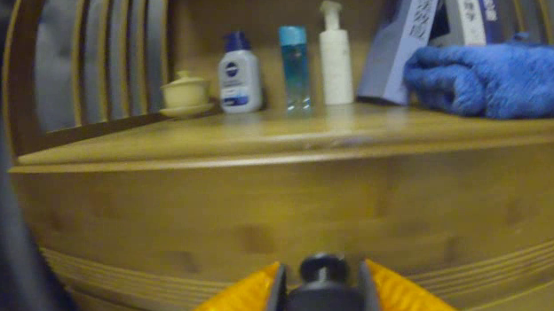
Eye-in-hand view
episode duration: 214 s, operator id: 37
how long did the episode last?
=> the episode lasted 214 s.
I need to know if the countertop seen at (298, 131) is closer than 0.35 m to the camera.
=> Yes
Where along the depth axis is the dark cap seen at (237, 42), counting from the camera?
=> Approximately 0.401 m
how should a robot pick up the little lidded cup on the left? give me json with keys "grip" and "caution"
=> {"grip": "hold the body gently from the sides and keep it upright", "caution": "the lid and saucer may be loose, so don't tilt it"}
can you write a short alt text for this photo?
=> a gripper faces a curved wooden surface with toiletries and other household items on top.
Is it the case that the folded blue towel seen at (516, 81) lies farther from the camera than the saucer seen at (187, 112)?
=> No
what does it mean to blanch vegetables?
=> boil briefly, then cool in ice water
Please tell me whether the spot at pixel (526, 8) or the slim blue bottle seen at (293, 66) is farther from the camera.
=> The slim blue bottle seen at (293, 66)
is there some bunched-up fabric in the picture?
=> yes, there's a fluffy blue cloth bunched up on the right.
